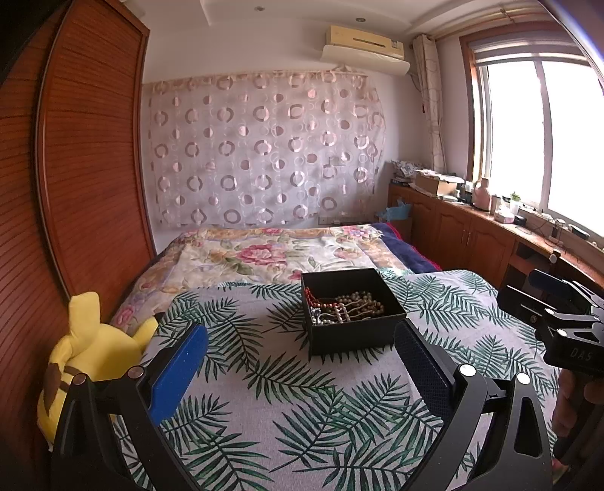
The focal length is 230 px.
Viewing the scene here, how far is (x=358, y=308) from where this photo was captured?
1.147 ft

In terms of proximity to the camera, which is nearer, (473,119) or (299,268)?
(299,268)

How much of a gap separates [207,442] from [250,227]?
2.106 m

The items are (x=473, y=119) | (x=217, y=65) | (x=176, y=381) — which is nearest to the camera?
(x=176, y=381)

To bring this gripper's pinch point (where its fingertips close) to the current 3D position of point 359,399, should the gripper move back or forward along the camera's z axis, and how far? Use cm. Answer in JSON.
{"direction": "forward", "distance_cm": 9.2}

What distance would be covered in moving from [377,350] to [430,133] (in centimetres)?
226.3

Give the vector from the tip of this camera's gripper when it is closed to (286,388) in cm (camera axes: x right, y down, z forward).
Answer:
(-1.7, 11.9, 11.2)

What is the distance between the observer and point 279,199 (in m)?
2.123

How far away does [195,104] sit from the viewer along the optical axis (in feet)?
5.210

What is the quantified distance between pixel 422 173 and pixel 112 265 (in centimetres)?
219.2

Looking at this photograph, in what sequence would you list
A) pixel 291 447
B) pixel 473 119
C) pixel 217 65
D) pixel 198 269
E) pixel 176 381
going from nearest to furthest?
pixel 176 381 < pixel 291 447 < pixel 198 269 < pixel 473 119 < pixel 217 65

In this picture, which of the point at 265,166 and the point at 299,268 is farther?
the point at 265,166

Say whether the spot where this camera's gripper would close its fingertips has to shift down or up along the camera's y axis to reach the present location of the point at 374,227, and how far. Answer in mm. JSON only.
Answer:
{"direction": "up", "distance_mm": 246}

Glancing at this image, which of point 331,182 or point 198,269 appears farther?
point 331,182

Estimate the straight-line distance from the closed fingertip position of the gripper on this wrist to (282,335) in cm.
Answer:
21.1

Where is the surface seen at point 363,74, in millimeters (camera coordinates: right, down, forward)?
(601, -1771, 1681)

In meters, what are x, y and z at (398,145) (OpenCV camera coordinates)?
(0.991, -1.151, 2.047)

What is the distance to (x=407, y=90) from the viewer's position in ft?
5.886

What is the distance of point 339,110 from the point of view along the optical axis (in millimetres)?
1828

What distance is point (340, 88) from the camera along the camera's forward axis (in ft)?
5.682

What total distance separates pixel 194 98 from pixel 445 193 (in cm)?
231.1

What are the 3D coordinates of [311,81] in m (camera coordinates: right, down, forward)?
(0.090, -1.598, 1.677)

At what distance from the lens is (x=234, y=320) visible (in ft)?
1.147

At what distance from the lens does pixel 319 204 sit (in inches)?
86.61

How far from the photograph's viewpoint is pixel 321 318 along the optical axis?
0.325 metres

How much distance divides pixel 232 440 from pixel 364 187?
2289 mm

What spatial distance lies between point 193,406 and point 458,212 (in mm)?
1752
